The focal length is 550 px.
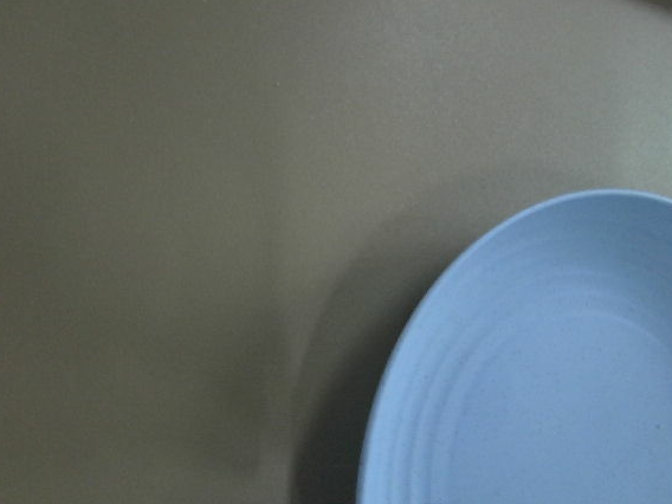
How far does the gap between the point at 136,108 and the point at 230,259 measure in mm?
61

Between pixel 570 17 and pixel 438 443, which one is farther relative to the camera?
pixel 570 17

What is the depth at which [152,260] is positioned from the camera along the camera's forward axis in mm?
183

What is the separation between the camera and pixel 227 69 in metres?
0.20

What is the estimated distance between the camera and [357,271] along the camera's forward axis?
0.20 m

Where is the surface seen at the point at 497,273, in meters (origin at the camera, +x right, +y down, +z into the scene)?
(0.061, 0.008, 0.208)

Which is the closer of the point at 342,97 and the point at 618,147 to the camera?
the point at 342,97

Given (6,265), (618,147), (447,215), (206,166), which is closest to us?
(6,265)

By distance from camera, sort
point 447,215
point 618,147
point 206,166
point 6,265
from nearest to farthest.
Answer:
1. point 6,265
2. point 206,166
3. point 447,215
4. point 618,147

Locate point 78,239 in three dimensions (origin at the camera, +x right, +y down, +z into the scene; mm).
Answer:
(-82, -4, 177)

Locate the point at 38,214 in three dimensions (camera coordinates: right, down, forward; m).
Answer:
(-0.094, -0.012, 0.175)

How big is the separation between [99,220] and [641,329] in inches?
8.74

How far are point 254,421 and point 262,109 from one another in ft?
0.36

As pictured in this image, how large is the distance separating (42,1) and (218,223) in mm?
93

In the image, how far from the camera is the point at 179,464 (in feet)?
0.58

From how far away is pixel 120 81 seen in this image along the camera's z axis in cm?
18.7

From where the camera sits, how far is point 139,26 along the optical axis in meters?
0.19

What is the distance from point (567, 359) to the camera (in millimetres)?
224

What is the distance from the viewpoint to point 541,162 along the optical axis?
0.770 ft

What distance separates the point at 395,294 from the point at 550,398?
3.06 inches

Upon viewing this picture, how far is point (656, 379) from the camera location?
0.776 feet

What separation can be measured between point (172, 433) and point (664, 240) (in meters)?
0.21

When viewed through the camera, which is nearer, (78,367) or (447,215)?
(78,367)
